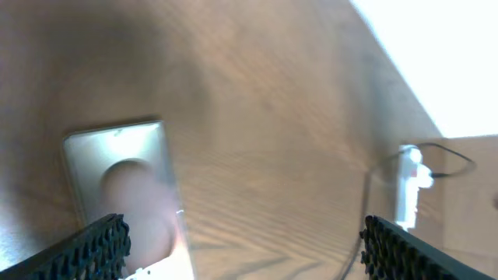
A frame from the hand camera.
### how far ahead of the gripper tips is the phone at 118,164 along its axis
0.114m forward.

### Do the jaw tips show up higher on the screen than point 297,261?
Yes.

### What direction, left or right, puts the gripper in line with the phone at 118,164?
Easy: left.

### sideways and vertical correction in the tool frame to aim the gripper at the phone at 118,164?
The gripper should go 0.113m left and 0.042m down.

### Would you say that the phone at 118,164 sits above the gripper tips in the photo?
Yes.

